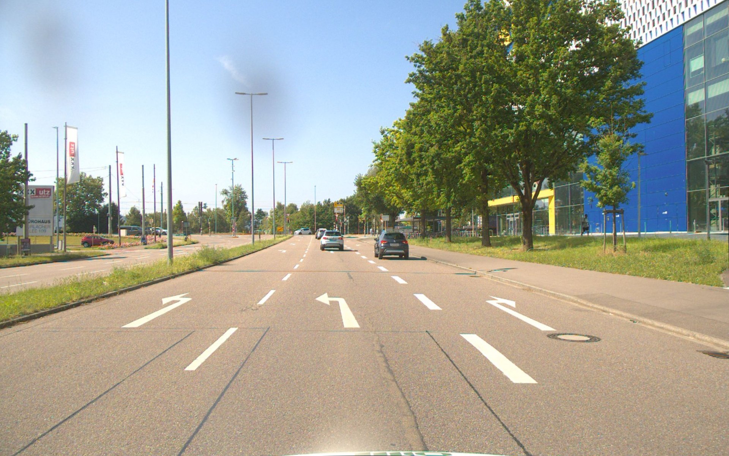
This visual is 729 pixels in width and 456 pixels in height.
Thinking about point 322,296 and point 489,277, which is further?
point 489,277

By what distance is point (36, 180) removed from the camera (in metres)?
44.7

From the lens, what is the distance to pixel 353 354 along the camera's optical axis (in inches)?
289

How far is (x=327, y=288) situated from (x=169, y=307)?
15.7 ft

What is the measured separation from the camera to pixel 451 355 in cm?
751

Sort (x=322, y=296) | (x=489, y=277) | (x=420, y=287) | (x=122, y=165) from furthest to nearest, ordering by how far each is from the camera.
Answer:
(x=122, y=165) → (x=489, y=277) → (x=420, y=287) → (x=322, y=296)

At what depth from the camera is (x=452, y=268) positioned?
2534 centimetres

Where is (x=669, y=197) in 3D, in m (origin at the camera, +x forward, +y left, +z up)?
(48.68, -23.74, 2.01)

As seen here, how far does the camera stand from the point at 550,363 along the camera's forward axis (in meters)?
7.06

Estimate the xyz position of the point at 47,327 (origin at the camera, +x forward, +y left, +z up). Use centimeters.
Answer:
(944, 498, -151)

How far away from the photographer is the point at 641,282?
15.9 meters

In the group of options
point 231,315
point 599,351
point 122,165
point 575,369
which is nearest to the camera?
point 575,369

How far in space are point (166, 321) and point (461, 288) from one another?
872 cm

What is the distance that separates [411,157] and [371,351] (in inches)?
1457

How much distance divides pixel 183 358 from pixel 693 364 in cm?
596

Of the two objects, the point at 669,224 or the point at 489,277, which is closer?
the point at 489,277

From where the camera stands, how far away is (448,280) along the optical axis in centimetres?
1923

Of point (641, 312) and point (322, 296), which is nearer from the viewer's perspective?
point (641, 312)

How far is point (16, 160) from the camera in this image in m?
44.3

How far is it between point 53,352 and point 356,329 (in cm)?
407

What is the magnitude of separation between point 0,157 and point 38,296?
38247mm

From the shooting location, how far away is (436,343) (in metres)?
8.32

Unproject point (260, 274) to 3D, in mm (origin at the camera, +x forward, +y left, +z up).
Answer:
(20617, 3701, -1609)
